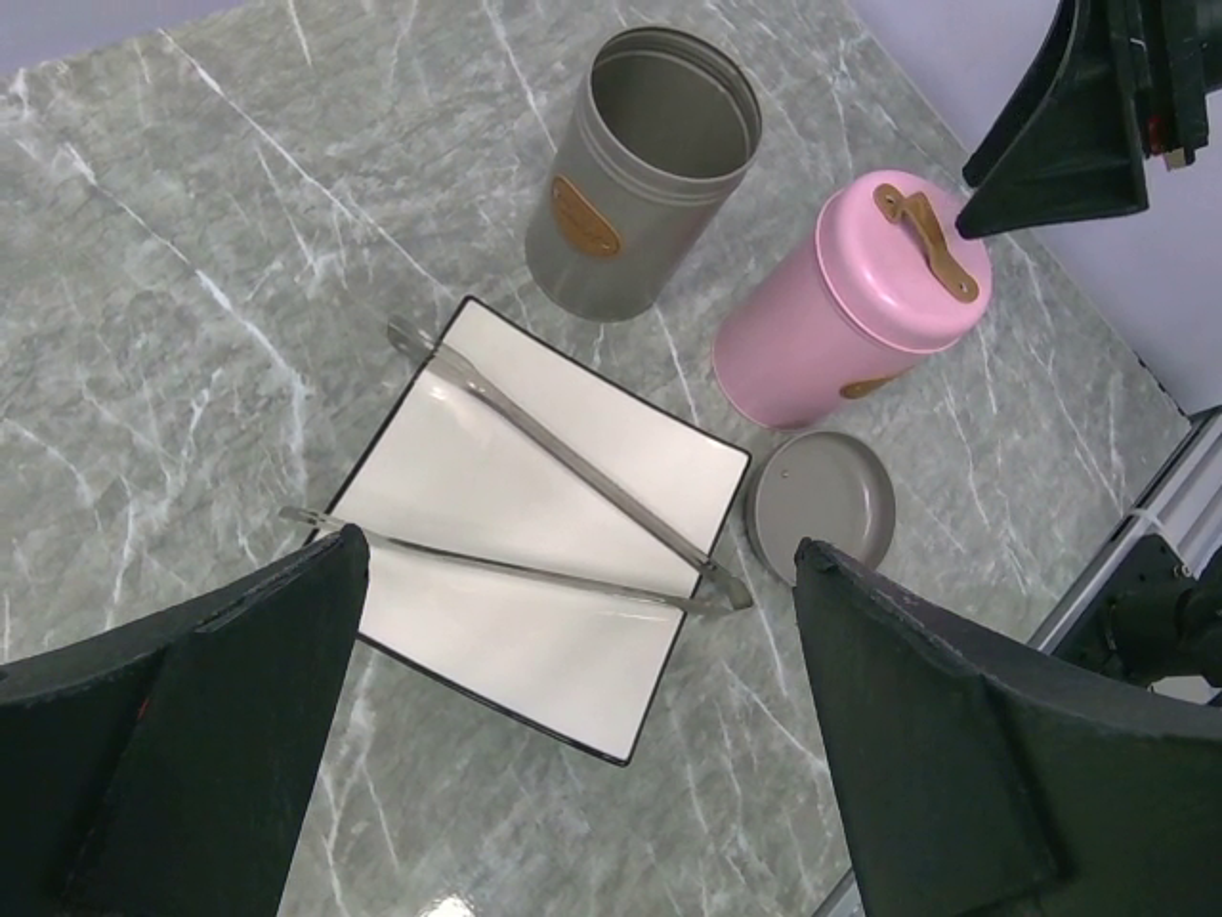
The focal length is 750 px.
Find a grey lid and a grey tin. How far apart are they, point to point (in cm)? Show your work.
Grey lid: at (821, 501), depth ≈ 53.0 cm
Grey tin: at (611, 230), depth ≈ 43.1 cm
Offset in the image plane ≈ 22.0 cm
Depth offset = 53.0 − 43.1 = 9.9 cm
Total distance = √(offset in the image plane² + depth offset²) = √(22.0² + 9.9²) = 24.1 cm
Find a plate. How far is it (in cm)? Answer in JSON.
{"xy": [554, 631], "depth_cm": 43.7}
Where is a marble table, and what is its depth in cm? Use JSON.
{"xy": [153, 344], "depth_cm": 42.9}
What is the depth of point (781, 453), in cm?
51.4
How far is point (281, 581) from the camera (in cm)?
11.4
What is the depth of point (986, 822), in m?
0.074
